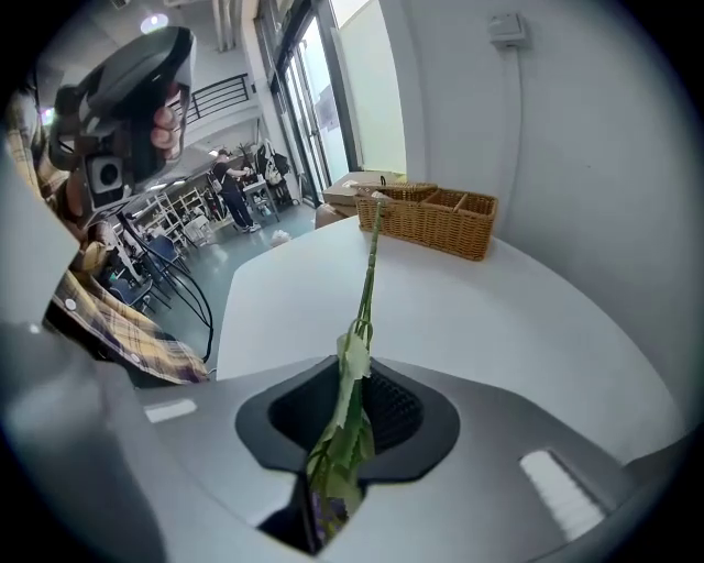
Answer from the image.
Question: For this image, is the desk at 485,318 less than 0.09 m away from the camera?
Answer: nope

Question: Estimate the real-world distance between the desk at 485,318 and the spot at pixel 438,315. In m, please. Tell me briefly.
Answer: Just about 0.069 m.

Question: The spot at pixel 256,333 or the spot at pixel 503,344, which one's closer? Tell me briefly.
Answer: The spot at pixel 503,344 is nearer.

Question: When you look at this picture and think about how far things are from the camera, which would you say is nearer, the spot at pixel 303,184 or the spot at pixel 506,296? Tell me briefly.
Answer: The spot at pixel 506,296 sits closer.

